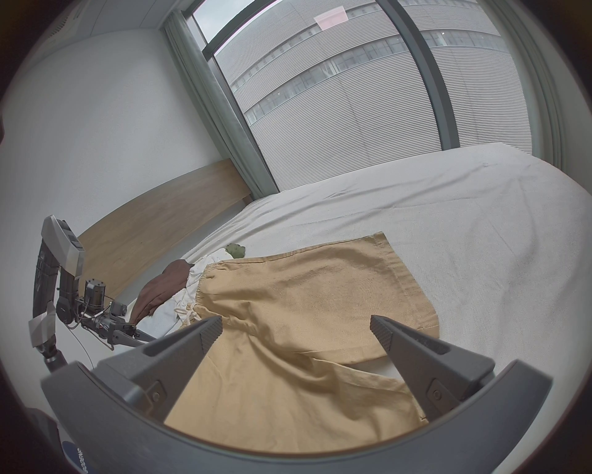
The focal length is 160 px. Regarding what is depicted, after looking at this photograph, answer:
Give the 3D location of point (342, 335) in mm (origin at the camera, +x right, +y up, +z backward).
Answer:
(55, -115, -166)

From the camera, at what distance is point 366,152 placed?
978 millimetres

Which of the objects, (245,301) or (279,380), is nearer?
(279,380)

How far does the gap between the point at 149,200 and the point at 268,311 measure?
1073 millimetres

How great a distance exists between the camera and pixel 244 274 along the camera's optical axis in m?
0.385

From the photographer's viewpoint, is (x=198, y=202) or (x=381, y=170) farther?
(x=198, y=202)

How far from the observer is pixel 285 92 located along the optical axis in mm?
949

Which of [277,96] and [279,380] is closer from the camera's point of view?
[279,380]

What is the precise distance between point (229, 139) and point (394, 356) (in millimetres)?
1526

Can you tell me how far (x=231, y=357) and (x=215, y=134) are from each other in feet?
5.196

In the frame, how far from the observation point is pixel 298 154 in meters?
1.185

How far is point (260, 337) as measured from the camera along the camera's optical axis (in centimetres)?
21.1

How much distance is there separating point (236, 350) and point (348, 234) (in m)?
0.325

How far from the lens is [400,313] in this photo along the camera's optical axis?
15.7cm

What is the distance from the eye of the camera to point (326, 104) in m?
0.901

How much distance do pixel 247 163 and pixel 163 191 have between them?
2.236 ft

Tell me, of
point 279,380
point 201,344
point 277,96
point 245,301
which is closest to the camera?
point 201,344

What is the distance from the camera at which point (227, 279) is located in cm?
35.5

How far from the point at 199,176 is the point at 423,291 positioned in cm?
138.2

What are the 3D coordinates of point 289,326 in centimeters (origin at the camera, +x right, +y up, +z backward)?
(-0.8, -11.6, -19.1)

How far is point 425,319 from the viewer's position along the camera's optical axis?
0.427 feet

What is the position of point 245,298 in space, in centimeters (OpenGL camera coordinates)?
(-9.4, -11.5, -28.3)

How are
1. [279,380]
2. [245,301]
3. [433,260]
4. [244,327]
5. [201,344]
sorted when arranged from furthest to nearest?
[245,301]
[244,327]
[433,260]
[279,380]
[201,344]
